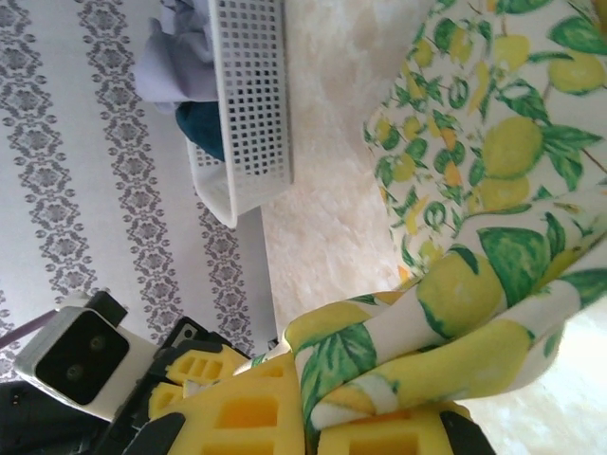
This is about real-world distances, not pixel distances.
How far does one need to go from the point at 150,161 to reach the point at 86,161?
0.10 meters

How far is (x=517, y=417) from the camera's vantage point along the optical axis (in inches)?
11.14

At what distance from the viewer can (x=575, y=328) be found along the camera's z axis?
23.1cm

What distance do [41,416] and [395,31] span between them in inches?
15.45

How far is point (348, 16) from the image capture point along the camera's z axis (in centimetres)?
36.5

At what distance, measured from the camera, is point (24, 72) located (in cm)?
56.6

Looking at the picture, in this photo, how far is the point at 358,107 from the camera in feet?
1.25

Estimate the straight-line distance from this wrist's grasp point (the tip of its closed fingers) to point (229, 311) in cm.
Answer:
72.5

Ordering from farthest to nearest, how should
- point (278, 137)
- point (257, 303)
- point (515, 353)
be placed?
point (257, 303)
point (278, 137)
point (515, 353)

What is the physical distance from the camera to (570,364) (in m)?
0.24

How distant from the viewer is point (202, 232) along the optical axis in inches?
28.93

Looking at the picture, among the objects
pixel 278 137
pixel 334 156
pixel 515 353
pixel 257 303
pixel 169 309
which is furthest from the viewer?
pixel 257 303

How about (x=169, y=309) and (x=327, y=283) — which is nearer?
(x=327, y=283)

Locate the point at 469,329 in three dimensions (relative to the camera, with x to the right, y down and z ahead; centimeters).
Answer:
(3.2, 1.9, 7.0)

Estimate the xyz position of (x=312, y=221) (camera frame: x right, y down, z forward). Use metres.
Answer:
(0.012, -0.014, 0.528)

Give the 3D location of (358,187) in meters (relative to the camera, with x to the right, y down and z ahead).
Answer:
(0.060, -0.049, 0.411)

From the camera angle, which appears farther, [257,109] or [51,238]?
[51,238]

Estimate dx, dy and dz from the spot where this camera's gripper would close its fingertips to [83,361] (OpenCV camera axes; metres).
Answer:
(-0.123, 0.037, 0.112)

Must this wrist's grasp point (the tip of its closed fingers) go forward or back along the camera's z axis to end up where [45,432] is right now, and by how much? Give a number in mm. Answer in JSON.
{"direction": "forward", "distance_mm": 150}

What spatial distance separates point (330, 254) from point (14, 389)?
0.35 metres

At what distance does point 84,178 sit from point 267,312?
44.6 centimetres

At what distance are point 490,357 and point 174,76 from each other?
49.3cm

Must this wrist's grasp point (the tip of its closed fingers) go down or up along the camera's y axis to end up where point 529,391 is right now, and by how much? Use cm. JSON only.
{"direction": "down", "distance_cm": 8.2}

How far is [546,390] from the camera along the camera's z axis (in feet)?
0.84

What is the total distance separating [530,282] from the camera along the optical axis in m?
0.07

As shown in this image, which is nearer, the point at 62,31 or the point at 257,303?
the point at 62,31

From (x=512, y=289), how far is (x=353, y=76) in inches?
13.77
